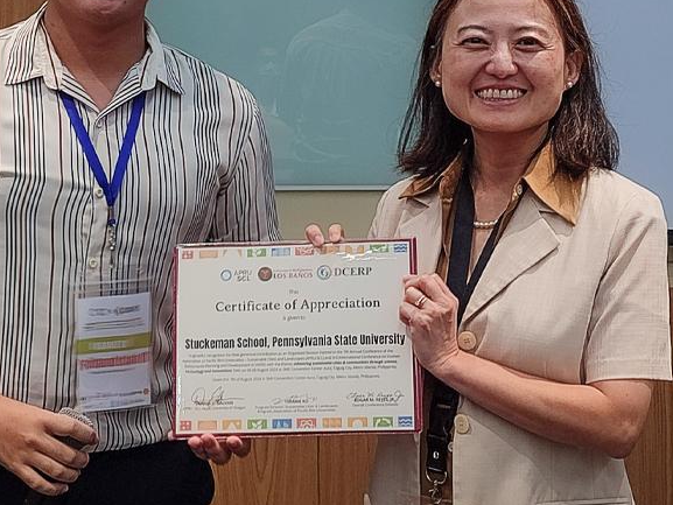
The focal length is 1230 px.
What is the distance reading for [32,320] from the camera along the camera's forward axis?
161 centimetres

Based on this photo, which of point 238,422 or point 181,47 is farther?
point 181,47

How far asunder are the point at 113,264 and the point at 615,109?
77.8 inches

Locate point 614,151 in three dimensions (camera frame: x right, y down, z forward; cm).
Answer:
(38, -14, 172)

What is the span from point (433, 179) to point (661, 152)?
5.45 ft

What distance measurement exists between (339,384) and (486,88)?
1.43ft

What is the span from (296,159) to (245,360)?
1.79 meters

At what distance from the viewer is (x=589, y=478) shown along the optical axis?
63.4 inches

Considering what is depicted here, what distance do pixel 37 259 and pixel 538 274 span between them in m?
0.65

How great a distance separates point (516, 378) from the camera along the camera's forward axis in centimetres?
155

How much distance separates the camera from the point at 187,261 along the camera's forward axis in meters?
1.63

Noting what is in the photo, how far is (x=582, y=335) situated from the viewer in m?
1.60

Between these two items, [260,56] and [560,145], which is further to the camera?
[260,56]

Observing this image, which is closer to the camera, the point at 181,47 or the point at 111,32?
the point at 111,32

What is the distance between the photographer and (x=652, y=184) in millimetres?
3279

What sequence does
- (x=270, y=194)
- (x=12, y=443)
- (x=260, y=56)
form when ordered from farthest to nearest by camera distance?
(x=260, y=56)
(x=270, y=194)
(x=12, y=443)

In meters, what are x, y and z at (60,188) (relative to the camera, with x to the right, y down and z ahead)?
(-0.37, -0.08, 1.61)

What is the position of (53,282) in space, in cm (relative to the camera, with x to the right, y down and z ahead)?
(-38, 4, 161)

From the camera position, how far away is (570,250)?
5.26 feet

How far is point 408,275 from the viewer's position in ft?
5.31

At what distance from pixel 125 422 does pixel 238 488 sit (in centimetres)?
168

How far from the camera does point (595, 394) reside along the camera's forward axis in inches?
62.0

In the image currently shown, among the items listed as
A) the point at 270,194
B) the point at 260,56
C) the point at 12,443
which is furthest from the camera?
the point at 260,56
